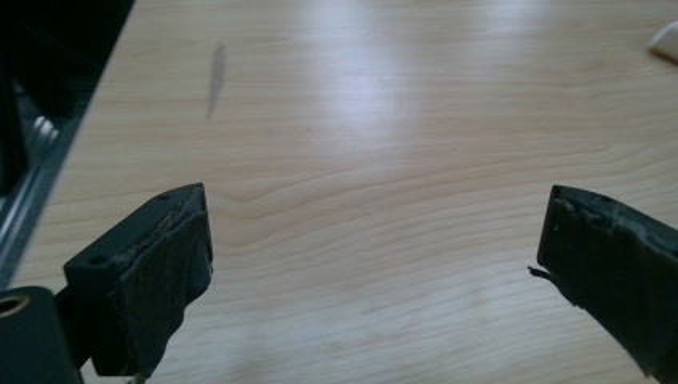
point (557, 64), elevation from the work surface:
0.0 in
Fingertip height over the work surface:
1.7 in
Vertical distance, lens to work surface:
5.3 in
